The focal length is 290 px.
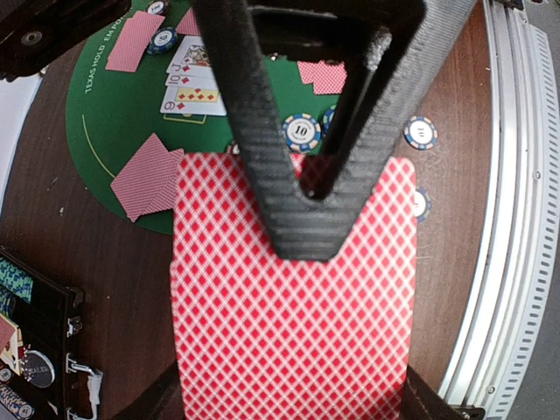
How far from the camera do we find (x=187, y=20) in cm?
33.2

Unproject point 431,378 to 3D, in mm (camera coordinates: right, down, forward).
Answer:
(165, 182, 275)

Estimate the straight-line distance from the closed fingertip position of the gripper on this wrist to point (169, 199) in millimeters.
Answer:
255

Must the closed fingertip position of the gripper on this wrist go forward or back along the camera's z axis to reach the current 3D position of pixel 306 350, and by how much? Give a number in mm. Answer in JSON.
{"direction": "back", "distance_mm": 23}

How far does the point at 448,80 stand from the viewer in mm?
302

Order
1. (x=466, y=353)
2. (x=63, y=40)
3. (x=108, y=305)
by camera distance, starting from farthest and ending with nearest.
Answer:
(x=108, y=305) > (x=466, y=353) > (x=63, y=40)

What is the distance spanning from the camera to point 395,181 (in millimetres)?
71

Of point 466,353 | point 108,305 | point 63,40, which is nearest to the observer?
point 63,40

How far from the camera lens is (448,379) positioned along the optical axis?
27.3 centimetres

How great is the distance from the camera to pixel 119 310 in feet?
1.007

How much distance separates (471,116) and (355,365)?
34.6cm

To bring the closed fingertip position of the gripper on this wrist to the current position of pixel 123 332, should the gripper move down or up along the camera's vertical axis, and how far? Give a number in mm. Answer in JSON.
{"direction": "down", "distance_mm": 87}

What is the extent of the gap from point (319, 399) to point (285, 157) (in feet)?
0.204

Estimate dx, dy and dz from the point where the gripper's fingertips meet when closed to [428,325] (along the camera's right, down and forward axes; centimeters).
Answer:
(15.2, 6.3, 18.8)

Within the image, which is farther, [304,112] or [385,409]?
[304,112]

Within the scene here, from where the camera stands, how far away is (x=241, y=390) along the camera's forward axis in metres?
0.070

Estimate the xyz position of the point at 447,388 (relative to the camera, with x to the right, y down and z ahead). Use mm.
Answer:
(188, 200, 272)

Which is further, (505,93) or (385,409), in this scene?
(505,93)

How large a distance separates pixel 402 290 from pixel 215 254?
49 millimetres

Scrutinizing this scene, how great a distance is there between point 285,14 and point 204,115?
26.6 cm

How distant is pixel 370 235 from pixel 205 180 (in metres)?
0.043

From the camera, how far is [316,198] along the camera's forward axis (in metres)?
0.065

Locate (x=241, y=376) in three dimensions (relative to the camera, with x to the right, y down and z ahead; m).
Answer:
(-0.012, 0.042, 0.070)

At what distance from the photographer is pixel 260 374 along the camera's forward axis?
0.229 feet

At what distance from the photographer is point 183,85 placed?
0.321m

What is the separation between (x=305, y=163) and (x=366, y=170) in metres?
0.015

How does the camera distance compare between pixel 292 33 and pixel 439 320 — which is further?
pixel 439 320
